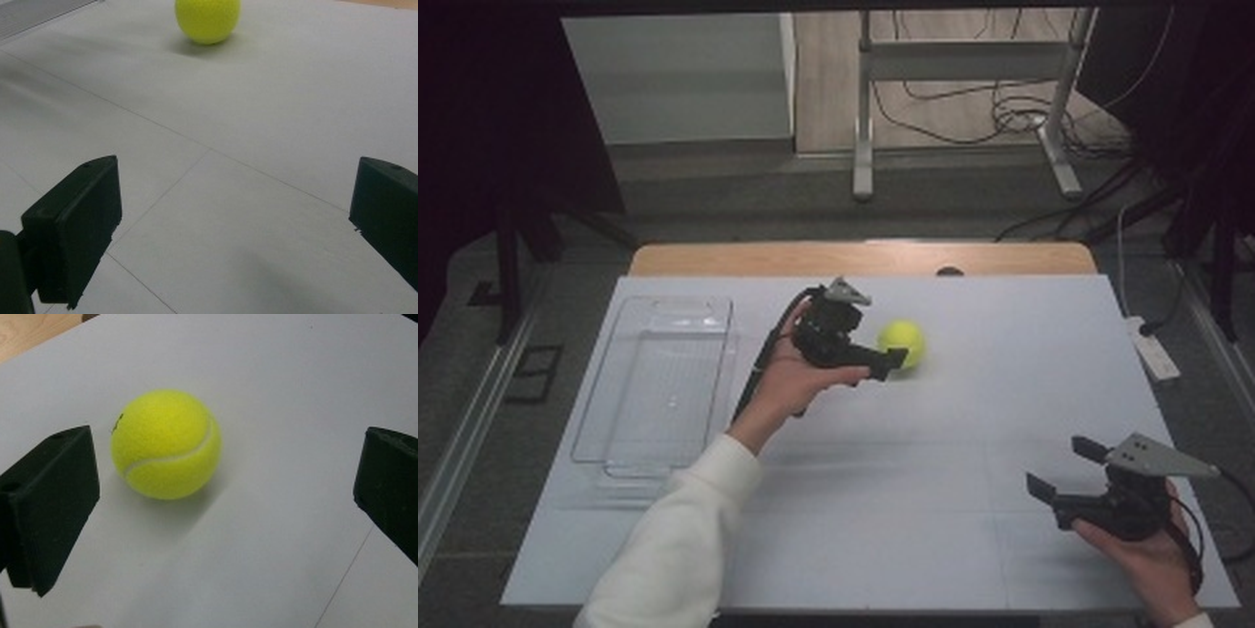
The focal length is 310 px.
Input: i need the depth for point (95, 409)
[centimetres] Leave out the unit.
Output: 23.8
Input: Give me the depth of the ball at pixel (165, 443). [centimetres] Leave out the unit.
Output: 16.2
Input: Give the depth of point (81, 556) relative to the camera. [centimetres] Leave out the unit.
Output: 18.3
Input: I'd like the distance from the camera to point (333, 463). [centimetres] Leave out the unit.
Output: 24.6
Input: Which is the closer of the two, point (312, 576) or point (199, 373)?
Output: point (312, 576)
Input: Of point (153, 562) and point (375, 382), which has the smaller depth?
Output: point (153, 562)
